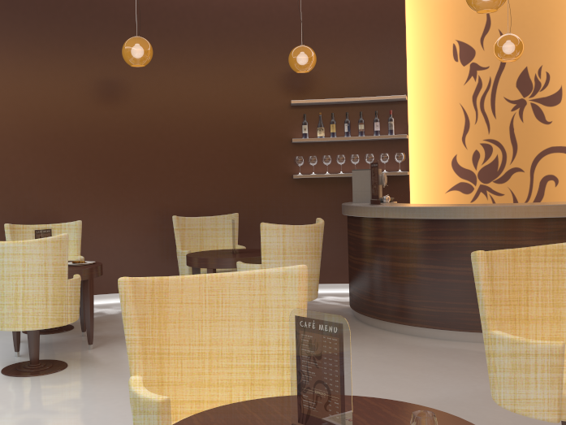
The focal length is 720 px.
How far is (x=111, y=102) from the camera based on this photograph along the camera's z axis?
8.19 m

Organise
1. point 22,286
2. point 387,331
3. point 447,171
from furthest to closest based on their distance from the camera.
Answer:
point 447,171 → point 387,331 → point 22,286

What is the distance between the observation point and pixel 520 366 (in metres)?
3.00

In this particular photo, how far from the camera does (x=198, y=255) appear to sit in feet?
21.8

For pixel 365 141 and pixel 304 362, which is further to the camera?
pixel 365 141

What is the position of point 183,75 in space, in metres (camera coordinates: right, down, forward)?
(-1.17, -1.62, 8.41)

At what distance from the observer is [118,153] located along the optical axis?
324 inches

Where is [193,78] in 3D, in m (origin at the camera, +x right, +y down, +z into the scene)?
(-1.06, -1.58, 8.44)

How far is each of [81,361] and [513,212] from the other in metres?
3.54

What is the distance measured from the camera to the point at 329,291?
345 inches

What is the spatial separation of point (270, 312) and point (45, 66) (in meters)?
6.09

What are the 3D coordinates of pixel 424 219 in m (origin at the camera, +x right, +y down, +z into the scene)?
(1.16, 0.05, 6.03)

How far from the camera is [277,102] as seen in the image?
8588 mm

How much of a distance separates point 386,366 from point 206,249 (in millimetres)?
3101

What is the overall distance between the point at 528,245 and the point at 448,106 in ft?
12.0

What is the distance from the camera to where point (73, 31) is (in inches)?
316

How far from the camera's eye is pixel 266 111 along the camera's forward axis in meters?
8.59

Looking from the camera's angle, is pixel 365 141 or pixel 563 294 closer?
pixel 563 294

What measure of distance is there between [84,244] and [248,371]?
18.9 ft

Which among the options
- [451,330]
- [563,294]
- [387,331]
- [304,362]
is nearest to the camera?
[304,362]

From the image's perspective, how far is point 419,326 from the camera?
20.1 ft

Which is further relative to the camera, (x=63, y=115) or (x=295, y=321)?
(x=63, y=115)

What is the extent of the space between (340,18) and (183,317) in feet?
21.2
